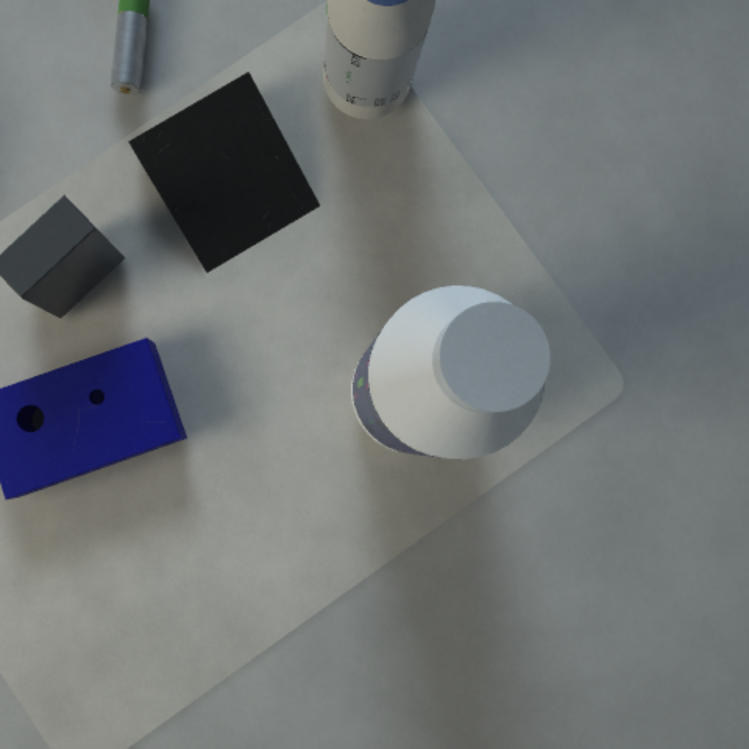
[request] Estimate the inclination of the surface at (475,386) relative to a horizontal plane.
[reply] Approx. 0 degrees
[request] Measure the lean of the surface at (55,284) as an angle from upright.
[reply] Approx. 0 degrees
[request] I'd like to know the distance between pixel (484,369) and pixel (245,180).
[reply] Approx. 20.3 centimetres
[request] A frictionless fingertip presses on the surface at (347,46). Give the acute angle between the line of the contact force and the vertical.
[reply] Approx. 89 degrees
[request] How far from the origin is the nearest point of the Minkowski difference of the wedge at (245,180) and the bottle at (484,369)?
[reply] Approx. 6.9 centimetres
